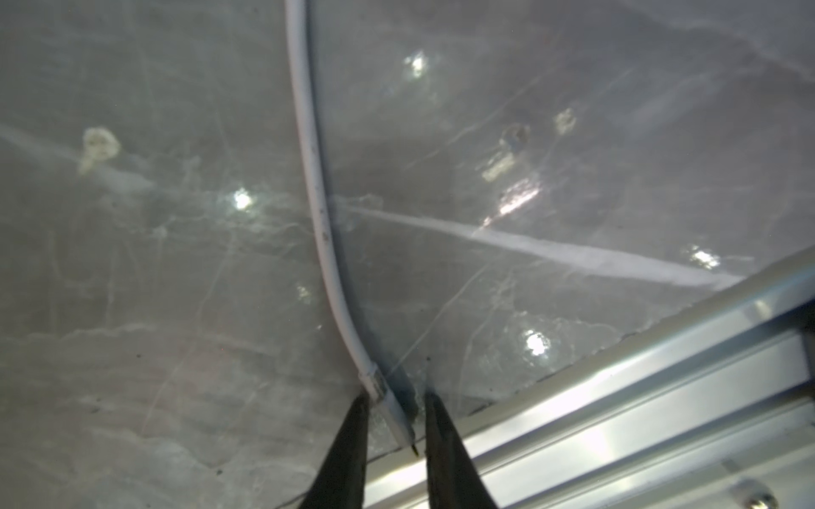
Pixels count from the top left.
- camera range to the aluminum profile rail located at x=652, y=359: 91 millimetres.
